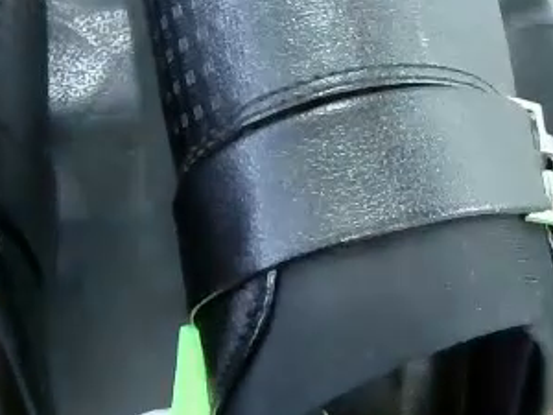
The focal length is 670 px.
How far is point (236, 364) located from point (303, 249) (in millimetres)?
20

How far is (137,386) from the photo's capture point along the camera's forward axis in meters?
0.23

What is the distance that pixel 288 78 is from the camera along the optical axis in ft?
0.32

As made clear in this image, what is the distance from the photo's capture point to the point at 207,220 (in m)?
0.10

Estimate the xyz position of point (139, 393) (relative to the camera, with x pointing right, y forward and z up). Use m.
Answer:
(-0.049, 0.234, -0.068)

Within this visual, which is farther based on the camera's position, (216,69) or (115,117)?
(115,117)

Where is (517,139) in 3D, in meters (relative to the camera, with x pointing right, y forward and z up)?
(0.039, 0.104, 0.011)

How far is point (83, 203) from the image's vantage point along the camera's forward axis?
0.722ft

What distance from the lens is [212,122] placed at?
0.10 m

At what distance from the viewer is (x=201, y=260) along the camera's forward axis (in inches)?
4.12

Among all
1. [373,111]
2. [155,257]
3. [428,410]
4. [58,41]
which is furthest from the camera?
[155,257]

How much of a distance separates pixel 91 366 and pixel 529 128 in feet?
0.58

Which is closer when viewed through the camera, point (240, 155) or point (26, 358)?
point (240, 155)

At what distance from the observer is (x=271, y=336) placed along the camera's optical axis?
0.09 meters

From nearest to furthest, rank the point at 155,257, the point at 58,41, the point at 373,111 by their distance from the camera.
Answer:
the point at 373,111, the point at 58,41, the point at 155,257

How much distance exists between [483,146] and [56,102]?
15.6 cm

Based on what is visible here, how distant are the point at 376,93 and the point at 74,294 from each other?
0.16 m

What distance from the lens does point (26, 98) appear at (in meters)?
0.16

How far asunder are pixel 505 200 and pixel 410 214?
0.02 metres

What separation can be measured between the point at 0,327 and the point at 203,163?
0.06 m

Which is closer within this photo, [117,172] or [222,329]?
[222,329]

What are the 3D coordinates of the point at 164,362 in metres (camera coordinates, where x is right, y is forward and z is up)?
(-0.040, 0.235, -0.056)

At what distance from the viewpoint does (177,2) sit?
0.354 ft
